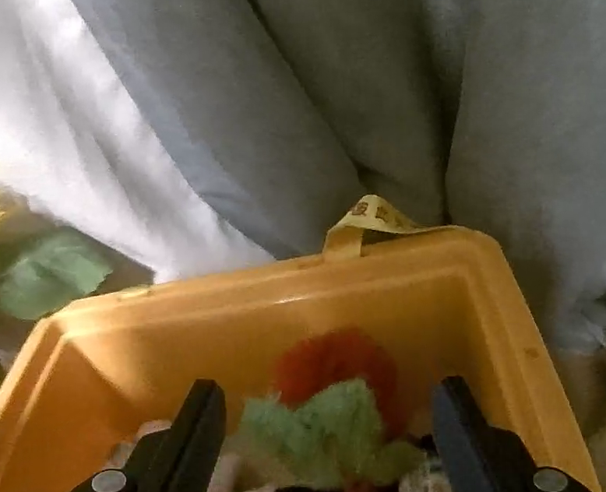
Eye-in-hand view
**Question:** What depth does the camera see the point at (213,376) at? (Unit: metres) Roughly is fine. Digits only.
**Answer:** 0.30

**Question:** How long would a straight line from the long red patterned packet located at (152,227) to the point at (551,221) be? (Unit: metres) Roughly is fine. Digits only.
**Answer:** Long red patterned packet not visible.

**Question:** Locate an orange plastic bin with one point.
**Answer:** (243,310)

